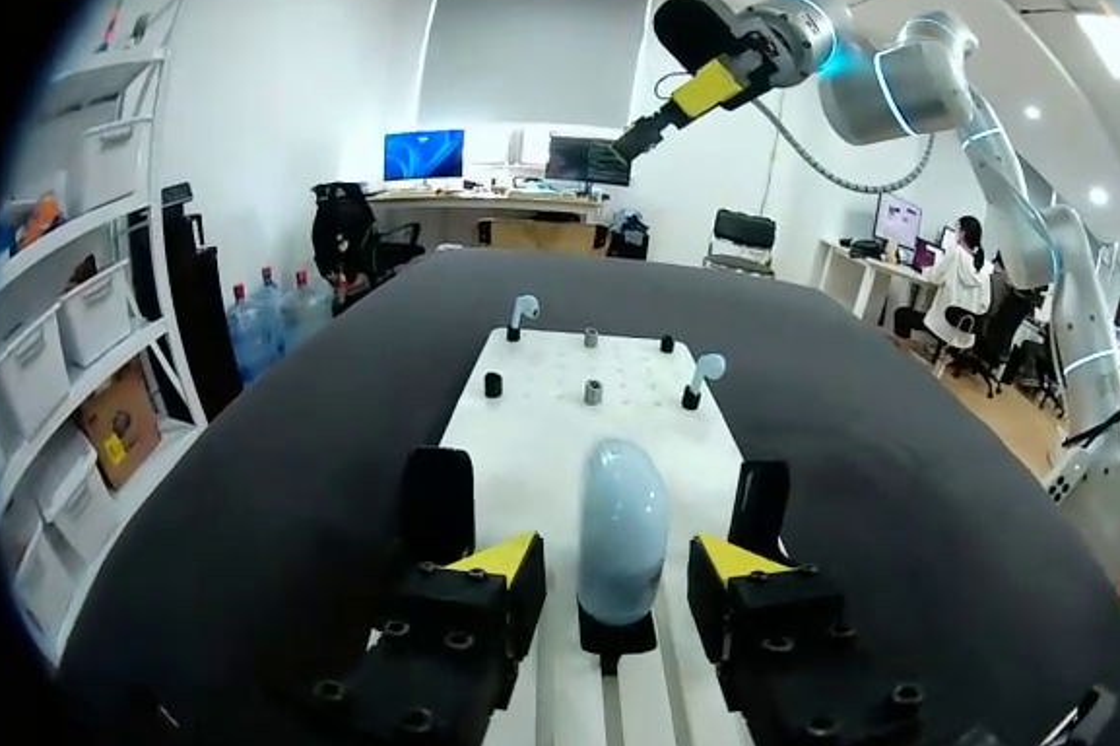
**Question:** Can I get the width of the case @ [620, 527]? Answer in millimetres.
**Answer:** Around 23 millimetres across.

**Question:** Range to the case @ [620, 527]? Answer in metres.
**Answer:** 0.095 metres or so.

